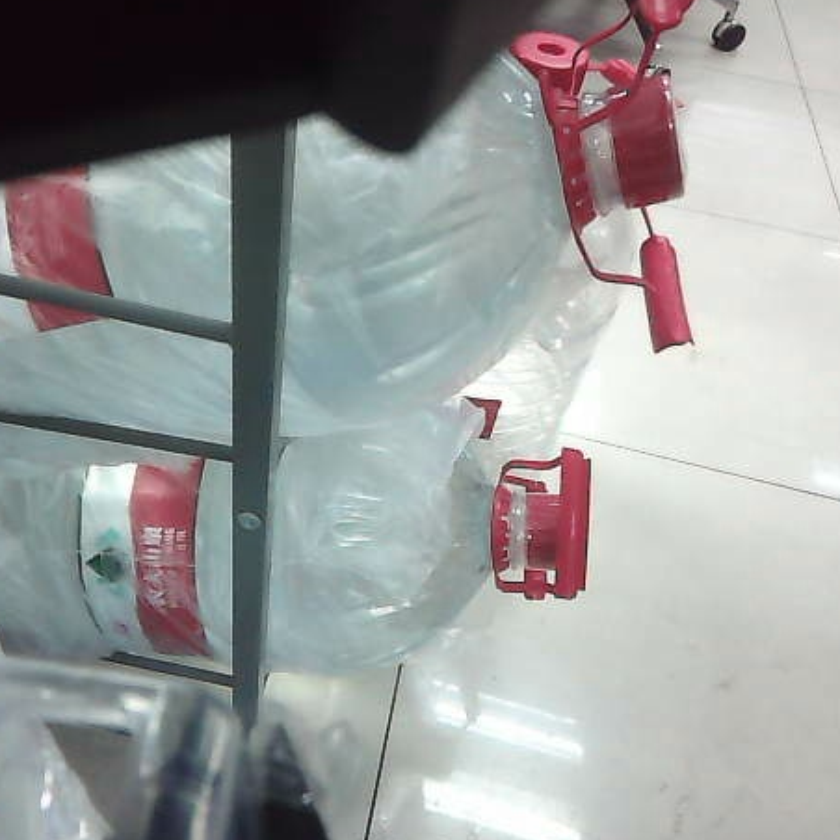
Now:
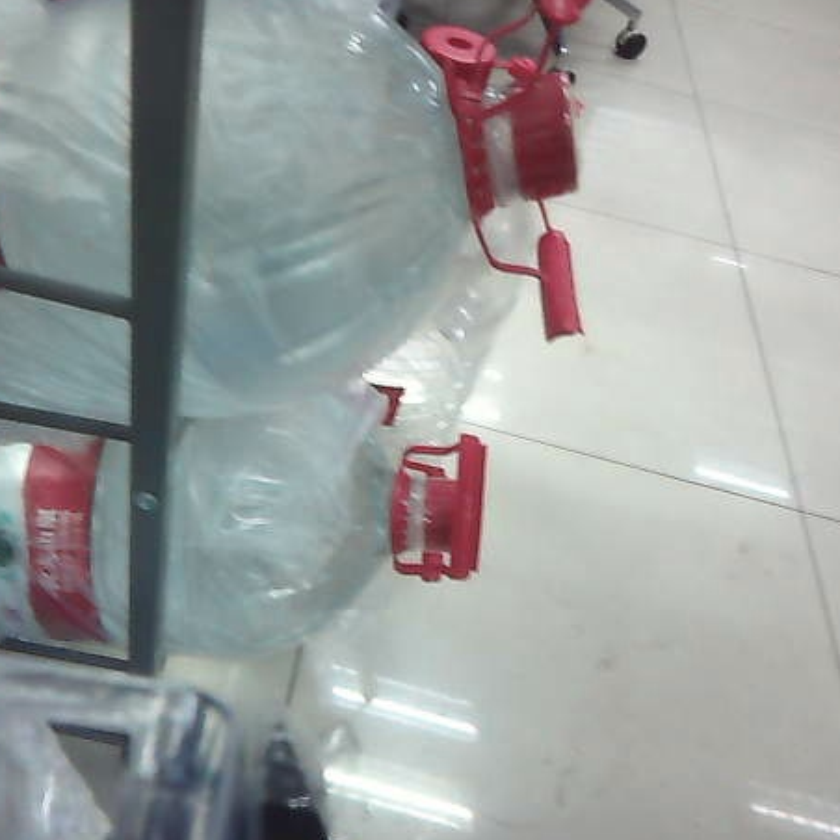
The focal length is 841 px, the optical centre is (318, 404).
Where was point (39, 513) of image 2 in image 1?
[146, 531]
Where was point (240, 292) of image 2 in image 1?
[338, 313]
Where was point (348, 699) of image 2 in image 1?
[451, 718]
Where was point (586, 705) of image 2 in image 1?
[703, 728]
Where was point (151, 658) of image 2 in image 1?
[254, 674]
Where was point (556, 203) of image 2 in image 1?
[659, 207]
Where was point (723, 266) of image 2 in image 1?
[838, 262]
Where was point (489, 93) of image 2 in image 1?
[587, 100]
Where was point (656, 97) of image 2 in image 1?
[760, 90]
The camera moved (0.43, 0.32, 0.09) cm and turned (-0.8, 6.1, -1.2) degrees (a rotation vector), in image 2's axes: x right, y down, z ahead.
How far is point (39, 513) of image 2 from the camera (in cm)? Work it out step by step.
Match in image 1: (146, 531)
Lens distortion: small
Without the rotation = (146, 531) rotated by (0.8, -6.1, 1.2) degrees = (48, 518)
Shift in x = 48 - 39 = 9 px, too small to triangulate
Depth: about 61.5 cm
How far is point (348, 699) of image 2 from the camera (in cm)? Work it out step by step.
Match in image 1: (451, 718)
Lens distortion: small
Without the rotation = (451, 718) rotated by (0.8, -6.1, 1.2) degrees = (354, 703)
Shift in x = 354 - 348 = 6 px, too small to triangulate
Depth: about 81.7 cm
